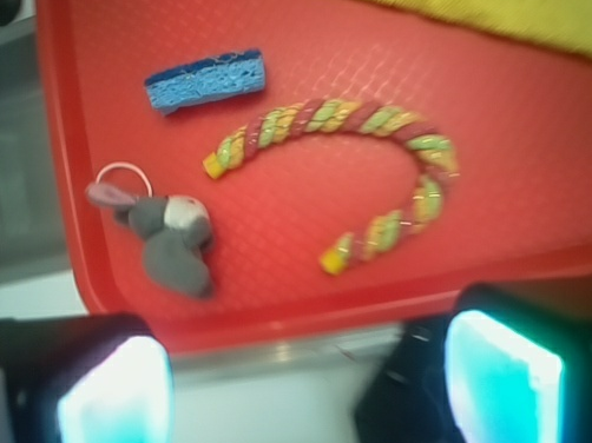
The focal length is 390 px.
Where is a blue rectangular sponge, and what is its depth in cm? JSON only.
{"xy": [218, 78], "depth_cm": 21.2}
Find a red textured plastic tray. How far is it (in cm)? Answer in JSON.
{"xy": [583, 152], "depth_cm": 22.1}
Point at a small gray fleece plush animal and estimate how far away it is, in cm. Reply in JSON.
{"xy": [173, 226], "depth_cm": 21.1}
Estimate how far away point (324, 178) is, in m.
0.234
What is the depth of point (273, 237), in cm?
23.6
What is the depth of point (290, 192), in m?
0.235
